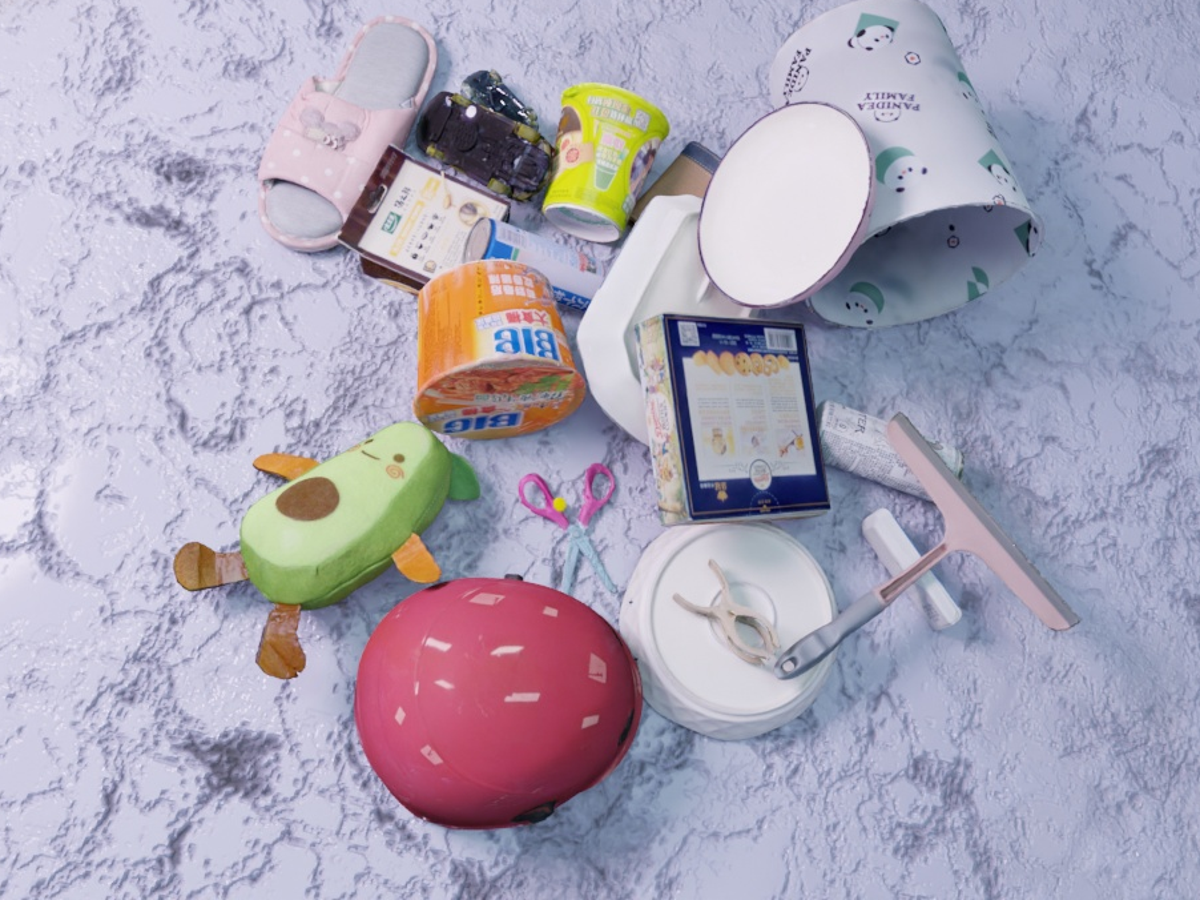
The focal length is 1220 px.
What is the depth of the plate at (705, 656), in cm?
109.7
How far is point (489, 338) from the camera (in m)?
1.023
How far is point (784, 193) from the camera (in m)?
1.069
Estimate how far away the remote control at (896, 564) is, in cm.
114.5
